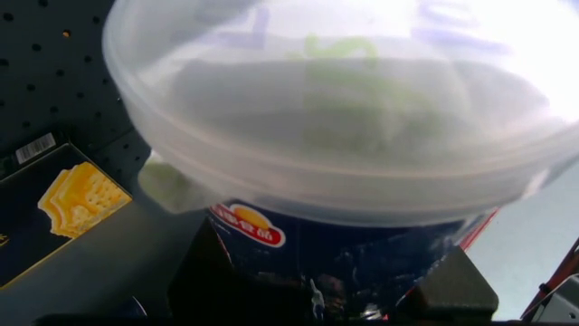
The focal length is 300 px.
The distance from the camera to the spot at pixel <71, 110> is 264 mm.
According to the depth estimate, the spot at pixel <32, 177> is 238 mm from the camera.
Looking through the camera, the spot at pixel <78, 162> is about 256 mm away.
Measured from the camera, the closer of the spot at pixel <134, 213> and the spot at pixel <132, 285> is the spot at pixel <132, 285>.
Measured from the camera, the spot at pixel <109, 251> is 293 mm away.
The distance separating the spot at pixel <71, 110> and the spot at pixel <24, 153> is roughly 50 mm.
